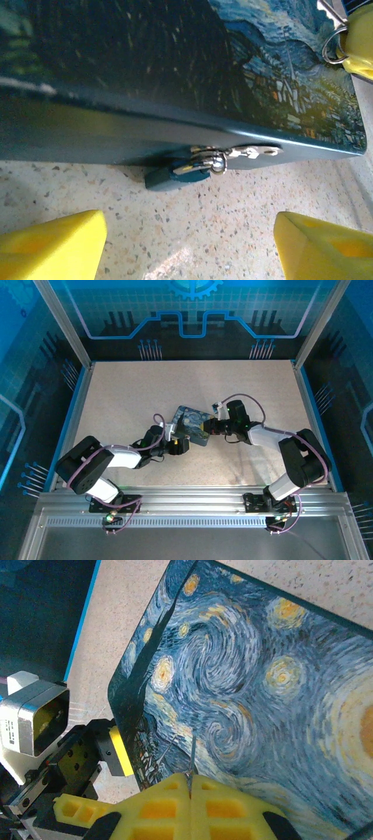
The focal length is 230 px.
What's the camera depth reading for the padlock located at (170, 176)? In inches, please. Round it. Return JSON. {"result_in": 4}
